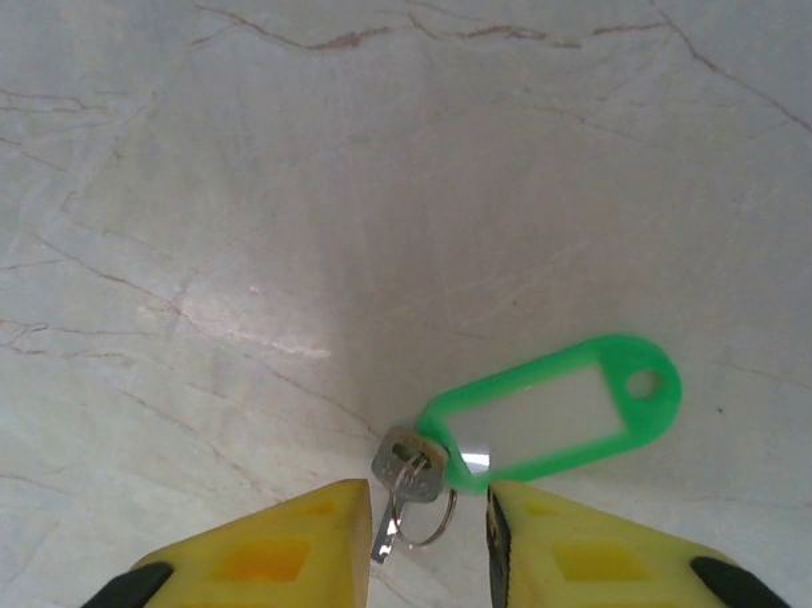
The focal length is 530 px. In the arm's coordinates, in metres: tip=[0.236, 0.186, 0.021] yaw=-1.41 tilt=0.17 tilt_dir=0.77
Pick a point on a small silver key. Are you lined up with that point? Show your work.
Small silver key: at (403, 472)
Going straight down, the gripper lands at: (432, 483)
Error right in the picture ≈ -0.006 m
Error up in the picture ≈ 0.002 m
Picture right, in the arm's axes = (cos(yaw), sin(yaw)) = (cos(-1.41), sin(-1.41)) = (0.160, -0.987)
Picture up, in the arm's axes = (-sin(yaw), cos(yaw)) = (0.987, 0.160)
Move = error right × picture right + error up × picture up = -0.006 × (0.160, -0.987) + 0.002 × (0.987, 0.160) = (0.001, 0.006) m
Goal = tip + move = (0.236, 0.186) + (0.001, 0.006) = (0.237, 0.192) m
Distance to move = √(0.001² + 0.006²) = 0.006 m
Lined up (within 0.02 m)? 0.006 < 0.02, so yes
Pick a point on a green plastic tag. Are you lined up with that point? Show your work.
Green plastic tag: at (560, 408)
Going straight down, the gripper lands at: (432, 483)
Error right in the picture ≈ 0.023 m
Error up in the picture ≈ 0.015 m
Picture right, in the arm's axes = (cos(yaw), sin(yaw)) = (cos(-1.41), sin(-1.41)) = (0.160, -0.987)
Picture up, in the arm's axes = (-sin(yaw), cos(yaw)) = (0.987, 0.160)
Move = error right × picture right + error up × picture up = 0.023 × (0.160, -0.987) + 0.015 × (0.987, 0.160) = (0.018, -0.020) m
Goal = tip + move = (0.236, 0.186) + (0.018, -0.020) = (0.254, 0.166) m
Distance to move = √(0.018² + (-0.020)²) = 0.027 m
Lined up (within 0.02 m)? 0.027 ≥ 0.02, so no
